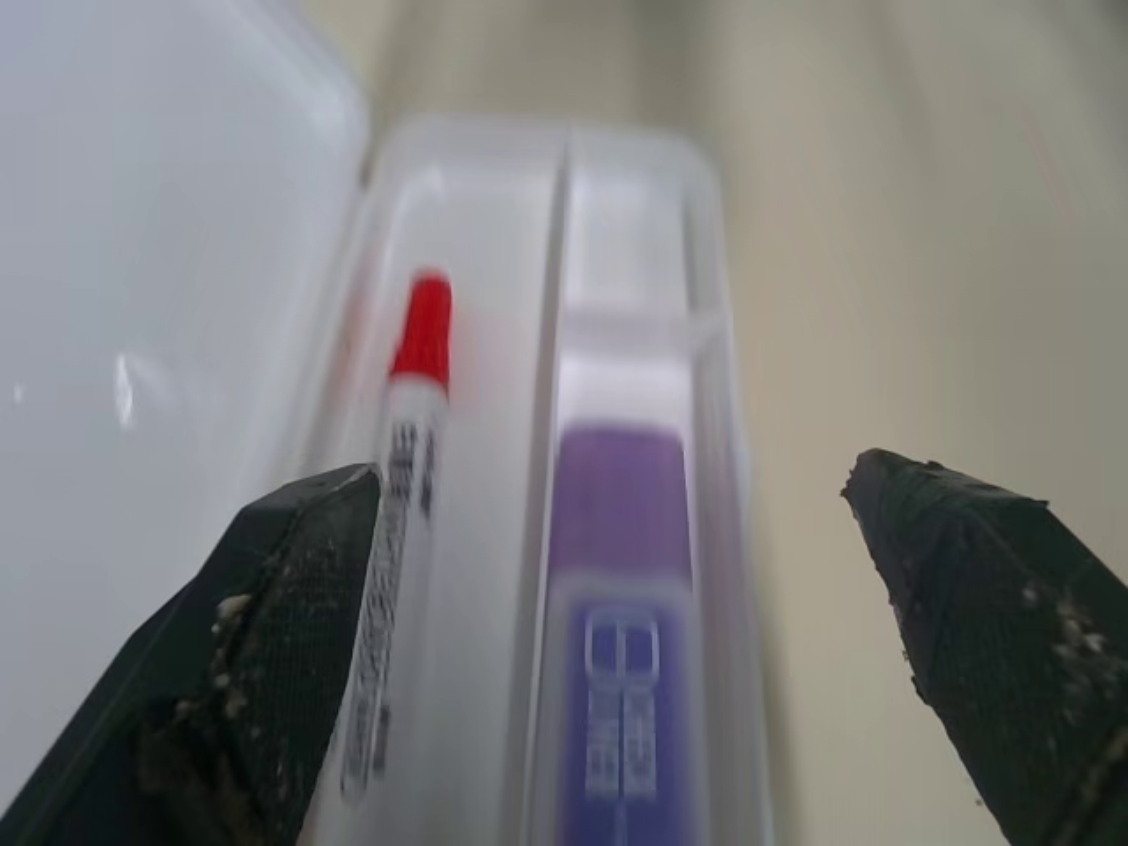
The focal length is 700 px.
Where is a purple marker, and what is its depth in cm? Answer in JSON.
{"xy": [621, 721], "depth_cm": 11.4}
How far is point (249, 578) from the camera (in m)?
0.067
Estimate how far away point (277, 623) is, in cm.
6.7
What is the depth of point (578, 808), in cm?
10.8
